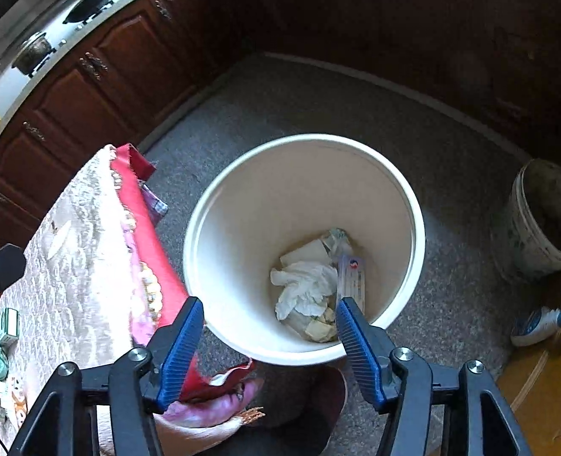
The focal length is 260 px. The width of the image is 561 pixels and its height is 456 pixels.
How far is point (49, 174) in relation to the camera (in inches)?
36.61

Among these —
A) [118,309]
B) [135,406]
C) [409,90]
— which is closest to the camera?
[135,406]

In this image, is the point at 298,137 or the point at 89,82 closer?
the point at 298,137

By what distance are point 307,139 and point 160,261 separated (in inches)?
9.00

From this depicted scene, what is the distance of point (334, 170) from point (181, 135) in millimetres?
1168

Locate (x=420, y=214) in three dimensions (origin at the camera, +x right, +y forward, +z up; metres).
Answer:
(0.149, 0.250, 0.015)

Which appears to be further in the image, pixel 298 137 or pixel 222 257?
pixel 222 257

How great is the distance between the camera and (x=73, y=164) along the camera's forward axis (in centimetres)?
101.7

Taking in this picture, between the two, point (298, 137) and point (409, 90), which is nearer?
point (298, 137)

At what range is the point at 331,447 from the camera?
0.478 meters

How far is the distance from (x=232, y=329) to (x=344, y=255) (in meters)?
0.286

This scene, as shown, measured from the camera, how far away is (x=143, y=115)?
1.168 metres

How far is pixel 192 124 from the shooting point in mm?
1287

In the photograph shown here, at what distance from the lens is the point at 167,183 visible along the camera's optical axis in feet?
3.647

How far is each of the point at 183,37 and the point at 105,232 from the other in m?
1.327

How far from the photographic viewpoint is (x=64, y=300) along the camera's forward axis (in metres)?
0.227

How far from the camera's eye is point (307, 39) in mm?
1033

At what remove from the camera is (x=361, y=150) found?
29.9 cm

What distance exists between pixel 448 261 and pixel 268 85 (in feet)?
3.829

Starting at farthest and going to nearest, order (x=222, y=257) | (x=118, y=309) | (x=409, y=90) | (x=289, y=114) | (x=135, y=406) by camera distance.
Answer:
(x=289, y=114) → (x=409, y=90) → (x=222, y=257) → (x=118, y=309) → (x=135, y=406)

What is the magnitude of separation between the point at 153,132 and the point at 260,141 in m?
0.683

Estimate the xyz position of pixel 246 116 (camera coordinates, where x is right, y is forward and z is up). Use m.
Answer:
(-0.156, 1.163, 0.534)

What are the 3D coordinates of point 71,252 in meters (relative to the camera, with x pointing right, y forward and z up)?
(-0.270, 0.261, -0.029)
